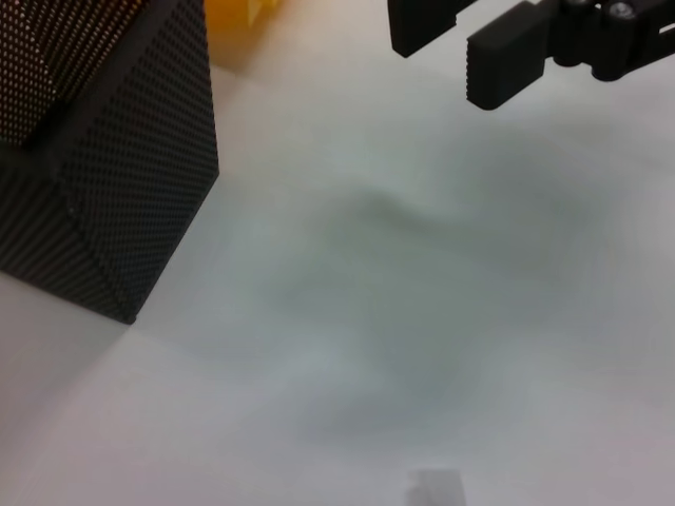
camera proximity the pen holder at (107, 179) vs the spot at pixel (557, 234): pen holder at (107, 179)
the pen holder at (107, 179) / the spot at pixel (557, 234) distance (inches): 7
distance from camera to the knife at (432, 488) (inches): 9
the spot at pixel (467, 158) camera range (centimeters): 28
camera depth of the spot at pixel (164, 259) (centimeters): 24
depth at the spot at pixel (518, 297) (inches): 10
